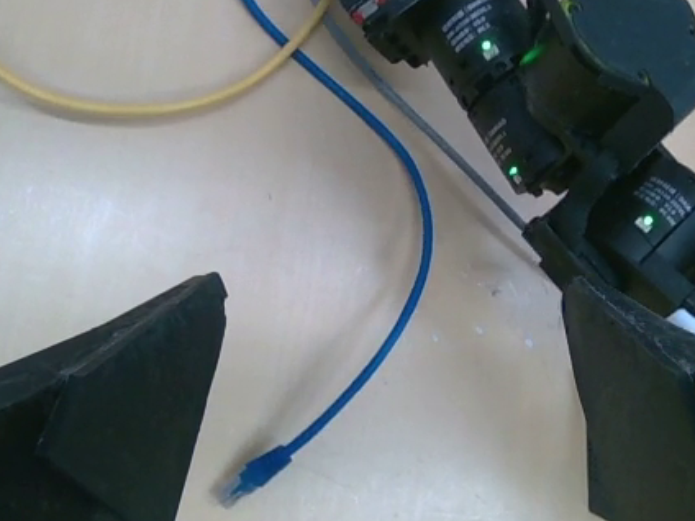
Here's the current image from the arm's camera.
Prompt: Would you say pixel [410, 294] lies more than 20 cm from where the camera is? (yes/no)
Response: yes

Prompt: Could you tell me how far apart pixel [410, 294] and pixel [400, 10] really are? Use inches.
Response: 6.7 in

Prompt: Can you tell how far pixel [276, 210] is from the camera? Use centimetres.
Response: 38.6 cm

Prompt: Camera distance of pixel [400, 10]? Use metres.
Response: 0.311 m

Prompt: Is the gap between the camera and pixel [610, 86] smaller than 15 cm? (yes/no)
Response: no

